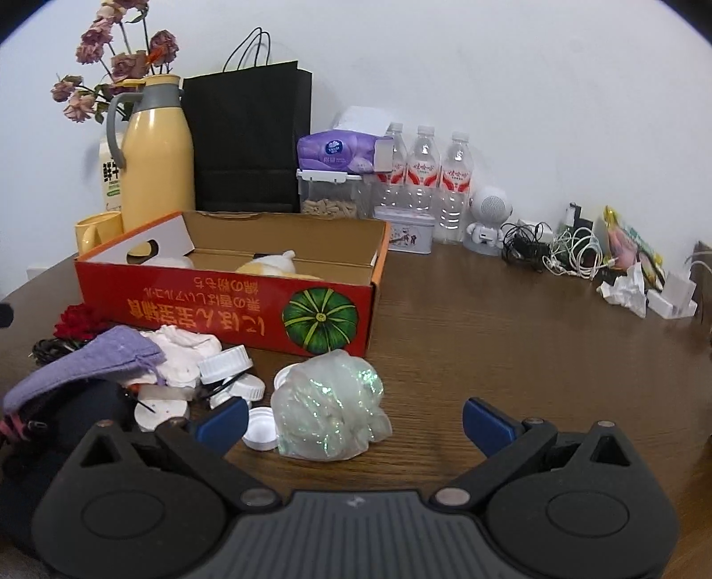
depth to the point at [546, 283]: 50.2 centimeters
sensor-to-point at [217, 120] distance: 49.9 centimeters
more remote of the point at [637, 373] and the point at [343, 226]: the point at [343, 226]
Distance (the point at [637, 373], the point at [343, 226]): 42.9 centimeters
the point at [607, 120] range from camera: 47.5 centimeters
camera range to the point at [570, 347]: 32.4 centimeters
